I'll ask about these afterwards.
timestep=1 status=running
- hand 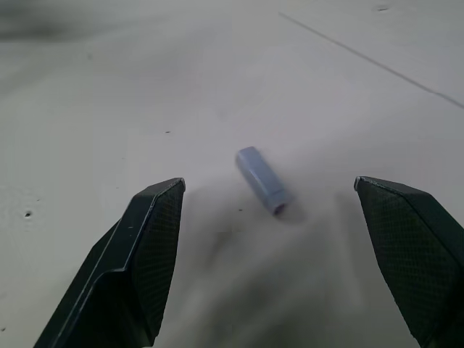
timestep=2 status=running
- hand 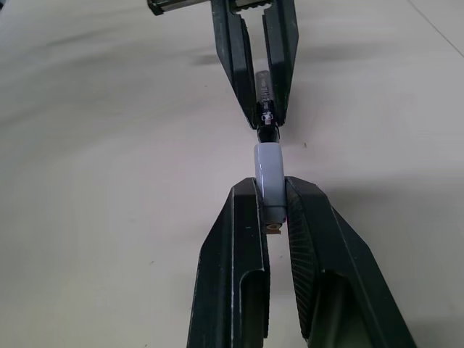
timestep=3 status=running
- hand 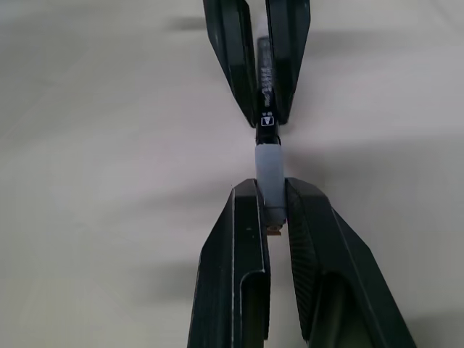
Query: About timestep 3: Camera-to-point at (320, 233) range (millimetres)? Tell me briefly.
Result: The camera is 65 millimeters from the point at (320, 233).
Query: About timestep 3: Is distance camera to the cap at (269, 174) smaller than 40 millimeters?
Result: No.
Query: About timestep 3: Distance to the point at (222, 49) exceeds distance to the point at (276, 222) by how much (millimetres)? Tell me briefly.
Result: I'd say 29 millimeters.
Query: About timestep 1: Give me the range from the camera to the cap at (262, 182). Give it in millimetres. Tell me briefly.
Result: Its depth is about 122 millimeters.
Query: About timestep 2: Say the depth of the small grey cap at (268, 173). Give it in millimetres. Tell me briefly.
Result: Estimated at 94 millimeters.
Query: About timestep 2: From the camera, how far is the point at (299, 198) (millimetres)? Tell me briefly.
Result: Roughly 76 millimeters from the viewpoint.
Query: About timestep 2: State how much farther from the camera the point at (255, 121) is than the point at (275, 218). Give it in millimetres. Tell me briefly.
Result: Something like 41 millimeters.
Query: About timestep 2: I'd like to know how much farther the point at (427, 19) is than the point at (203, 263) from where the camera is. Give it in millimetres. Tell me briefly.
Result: About 194 millimeters further away.
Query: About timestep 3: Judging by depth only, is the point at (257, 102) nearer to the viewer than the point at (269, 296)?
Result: No.
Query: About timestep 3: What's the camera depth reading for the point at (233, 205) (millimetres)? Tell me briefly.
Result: About 76 millimeters.
